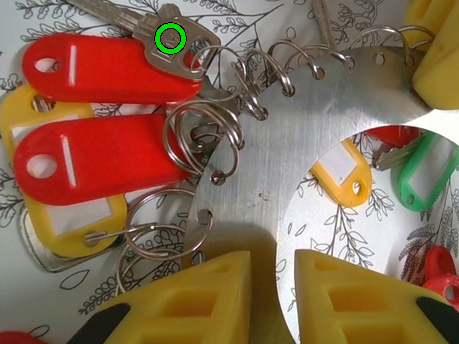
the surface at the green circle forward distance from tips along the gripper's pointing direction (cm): 4.3
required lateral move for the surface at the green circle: left
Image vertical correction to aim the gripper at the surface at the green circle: up
